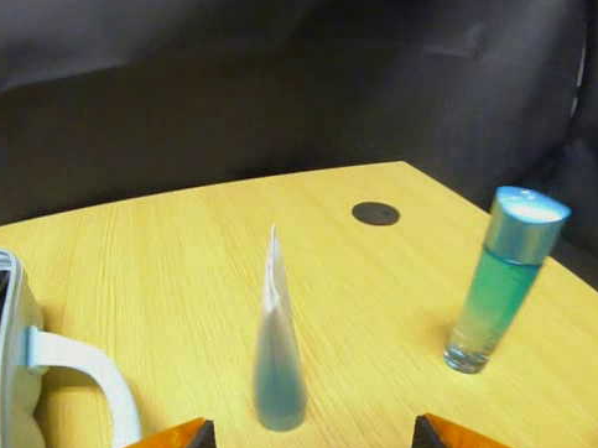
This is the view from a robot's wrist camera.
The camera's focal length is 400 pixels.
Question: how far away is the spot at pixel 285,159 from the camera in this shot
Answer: roughly 0.49 m

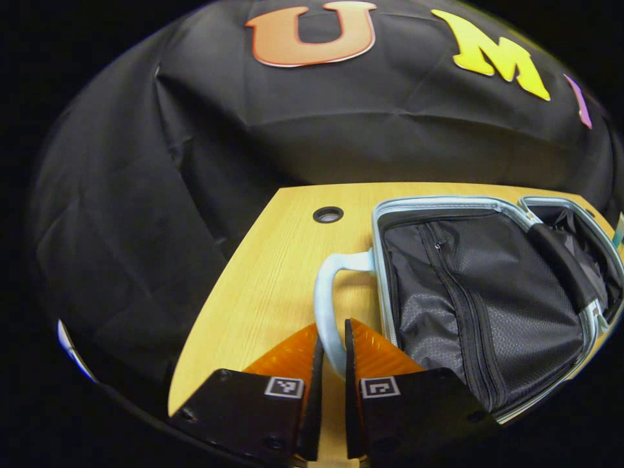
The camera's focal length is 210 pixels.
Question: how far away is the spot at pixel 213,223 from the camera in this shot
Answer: roughly 0.53 m

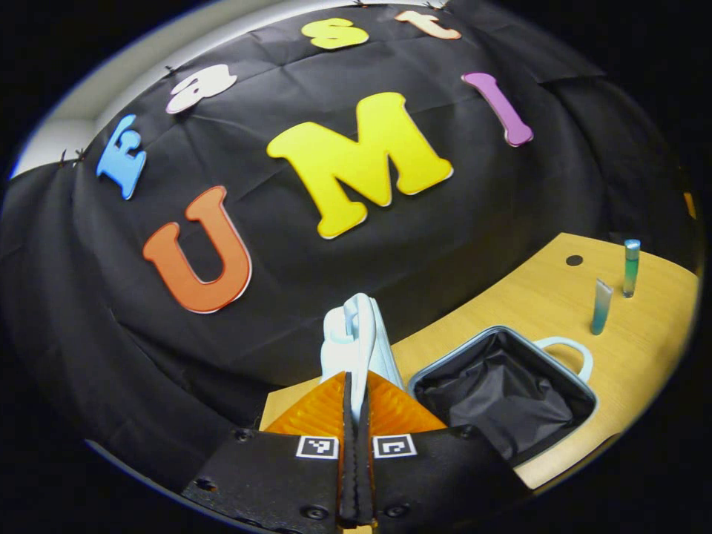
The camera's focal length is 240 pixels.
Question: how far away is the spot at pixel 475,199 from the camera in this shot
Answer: roughly 0.46 m

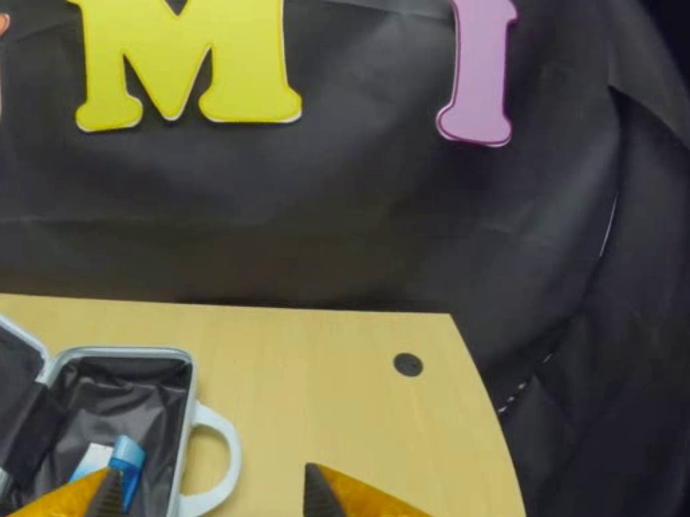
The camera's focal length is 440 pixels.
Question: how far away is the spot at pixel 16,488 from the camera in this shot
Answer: roughly 0.34 m

